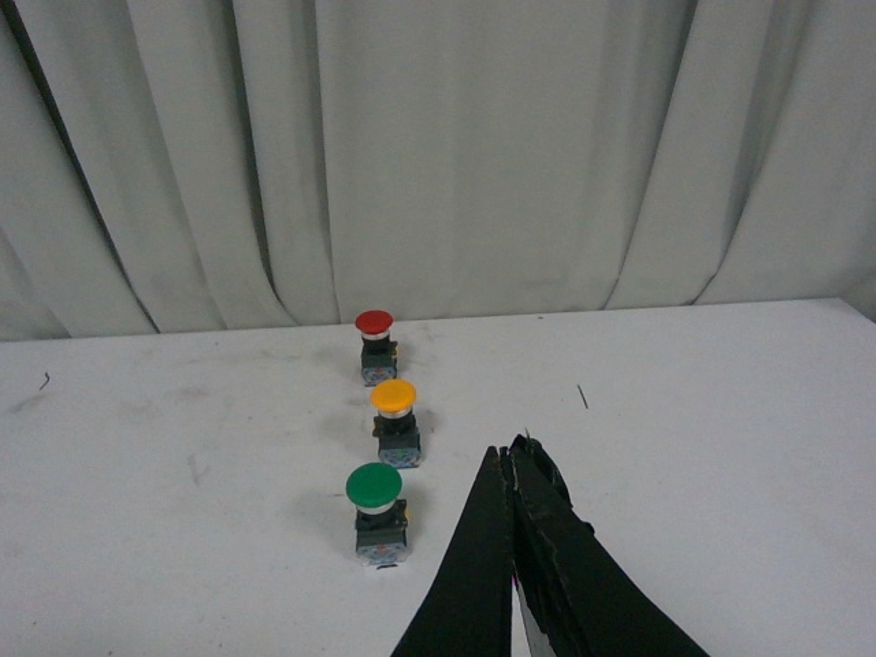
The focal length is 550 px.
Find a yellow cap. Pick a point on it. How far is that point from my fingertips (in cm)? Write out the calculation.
Where the fingertips would meet: pixel (481, 457), depth ≈ 10.0 cm
Yellow cap: pixel (393, 396), depth ≈ 44.8 cm
Ahead = object depth − fingertip depth = 44.8 − 10.0 = 34.8 cm
Right of the fingertips ≈ -4.5 cm
Down from the fingertips ≈ 2.8 cm
Distance = √(ahead² + right² + down²) = √(34.8² + (-4.5)² + 2.8²) = 35.2 cm
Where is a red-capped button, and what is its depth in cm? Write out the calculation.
Location: (372, 322)
Opposite edges: (355, 322), (392, 322)
Apparent size = 392 − 355 = 37 px
Real size ≈ 3.7 cm
Distance from the camera = focal length × real size ÷ apparent size = 550 × 3.7 ÷ 37 = 55.0 cm
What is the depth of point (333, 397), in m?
0.566
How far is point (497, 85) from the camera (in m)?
0.511
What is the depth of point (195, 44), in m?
0.469
